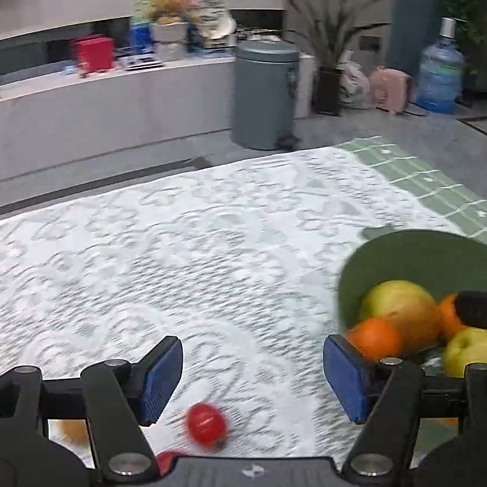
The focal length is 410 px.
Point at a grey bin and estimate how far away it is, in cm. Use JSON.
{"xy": [266, 68], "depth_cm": 137.5}
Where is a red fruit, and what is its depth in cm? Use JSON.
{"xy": [205, 424], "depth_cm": 24.5}
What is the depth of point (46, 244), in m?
0.418
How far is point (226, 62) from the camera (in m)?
1.510
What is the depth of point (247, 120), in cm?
153.5
